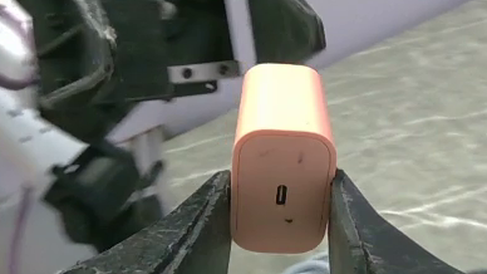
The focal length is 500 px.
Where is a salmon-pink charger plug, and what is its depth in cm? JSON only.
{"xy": [283, 155], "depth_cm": 12.9}
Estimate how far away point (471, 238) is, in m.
0.440
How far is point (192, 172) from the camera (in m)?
0.673
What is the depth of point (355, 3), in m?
0.823
